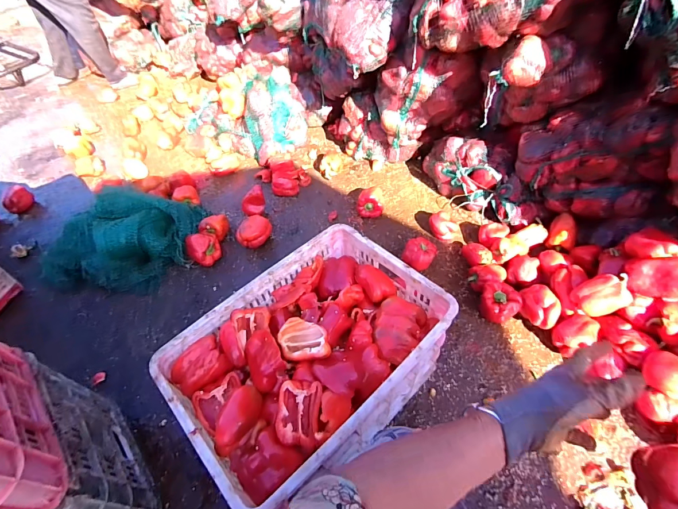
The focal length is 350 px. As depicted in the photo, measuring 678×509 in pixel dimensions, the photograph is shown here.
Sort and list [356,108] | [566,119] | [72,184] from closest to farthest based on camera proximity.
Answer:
[566,119], [356,108], [72,184]

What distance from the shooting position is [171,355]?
0.685m

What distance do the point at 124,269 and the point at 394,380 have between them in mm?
955

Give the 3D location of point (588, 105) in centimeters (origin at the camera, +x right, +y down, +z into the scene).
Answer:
(66.7, -39.8, 93.6)

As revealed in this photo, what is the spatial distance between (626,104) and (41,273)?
1.805 m

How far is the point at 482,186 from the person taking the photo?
3.870 feet

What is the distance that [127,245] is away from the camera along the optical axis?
1.074m

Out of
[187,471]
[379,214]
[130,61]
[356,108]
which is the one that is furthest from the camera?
[130,61]

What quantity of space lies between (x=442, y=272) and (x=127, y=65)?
2363 millimetres

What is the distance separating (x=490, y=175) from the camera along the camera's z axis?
1135 mm

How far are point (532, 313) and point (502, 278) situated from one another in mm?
132

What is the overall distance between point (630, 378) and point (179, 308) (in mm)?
1078

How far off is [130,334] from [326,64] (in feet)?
3.960

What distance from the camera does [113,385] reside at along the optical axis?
95.6 cm

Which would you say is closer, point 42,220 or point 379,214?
point 379,214

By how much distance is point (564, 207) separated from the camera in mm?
1074

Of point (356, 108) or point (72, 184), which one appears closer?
point (356, 108)

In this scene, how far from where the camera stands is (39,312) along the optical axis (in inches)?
44.94

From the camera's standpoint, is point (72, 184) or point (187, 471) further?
point (72, 184)

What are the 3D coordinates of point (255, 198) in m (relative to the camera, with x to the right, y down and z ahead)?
(-0.305, -0.205, 1.288)

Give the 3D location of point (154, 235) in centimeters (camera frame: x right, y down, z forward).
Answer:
(-58.1, -6.0, 110.4)

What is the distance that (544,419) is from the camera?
0.350 meters

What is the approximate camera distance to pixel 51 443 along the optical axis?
57.3cm
